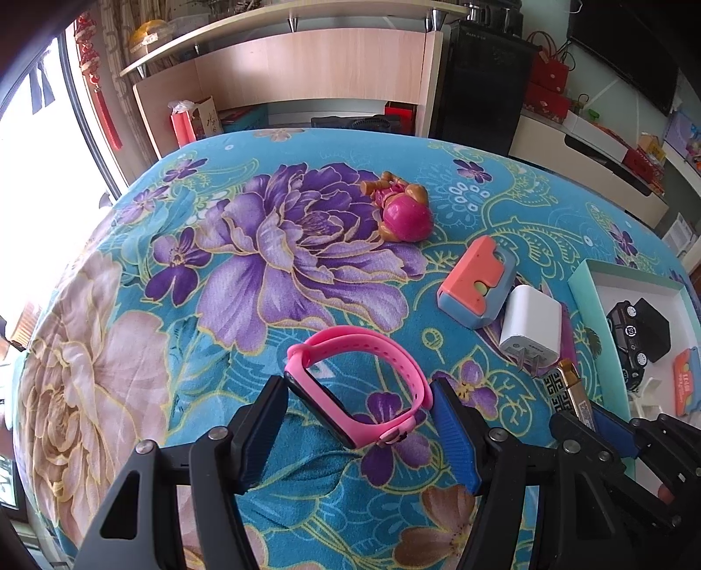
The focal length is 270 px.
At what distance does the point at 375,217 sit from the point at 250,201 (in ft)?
0.392

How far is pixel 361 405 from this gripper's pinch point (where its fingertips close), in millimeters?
19

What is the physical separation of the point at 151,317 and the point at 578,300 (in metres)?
0.347

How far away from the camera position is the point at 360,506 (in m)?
0.108

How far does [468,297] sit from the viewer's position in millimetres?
155

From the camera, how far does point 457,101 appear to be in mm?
815

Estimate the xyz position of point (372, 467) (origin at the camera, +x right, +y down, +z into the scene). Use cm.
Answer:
(0.9, 8.0, 11.9)

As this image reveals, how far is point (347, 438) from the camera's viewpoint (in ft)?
0.319

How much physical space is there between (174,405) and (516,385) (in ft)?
0.707

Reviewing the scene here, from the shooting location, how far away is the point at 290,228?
20.9 centimetres

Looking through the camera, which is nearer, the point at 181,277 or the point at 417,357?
the point at 417,357

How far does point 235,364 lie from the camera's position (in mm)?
148

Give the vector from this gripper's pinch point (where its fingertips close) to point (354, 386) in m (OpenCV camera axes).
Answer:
(-0.001, 0.007, 0.013)

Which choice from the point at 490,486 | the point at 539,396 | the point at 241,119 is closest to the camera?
the point at 490,486

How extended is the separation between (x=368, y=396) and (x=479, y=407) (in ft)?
0.217

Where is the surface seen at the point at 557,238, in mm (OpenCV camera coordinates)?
(207, -73, 212)

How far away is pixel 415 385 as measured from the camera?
11.7cm

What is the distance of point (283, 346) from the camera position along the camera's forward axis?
156mm

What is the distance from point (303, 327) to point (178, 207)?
0.692 ft

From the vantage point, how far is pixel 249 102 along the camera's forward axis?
105.9cm

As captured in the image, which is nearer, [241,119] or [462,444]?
[462,444]

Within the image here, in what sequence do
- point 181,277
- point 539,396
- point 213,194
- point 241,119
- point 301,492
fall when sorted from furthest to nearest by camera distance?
point 241,119, point 213,194, point 181,277, point 539,396, point 301,492

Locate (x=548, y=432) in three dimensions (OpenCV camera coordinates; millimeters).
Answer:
(123, 78, 126)

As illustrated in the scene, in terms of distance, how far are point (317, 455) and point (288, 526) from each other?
4.5cm

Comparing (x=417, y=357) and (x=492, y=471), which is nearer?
(x=492, y=471)

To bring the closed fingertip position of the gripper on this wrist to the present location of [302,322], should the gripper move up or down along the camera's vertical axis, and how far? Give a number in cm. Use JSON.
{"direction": "up", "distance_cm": 2.7}

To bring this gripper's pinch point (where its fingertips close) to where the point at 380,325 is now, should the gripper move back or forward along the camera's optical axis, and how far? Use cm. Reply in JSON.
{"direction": "forward", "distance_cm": 3.4}
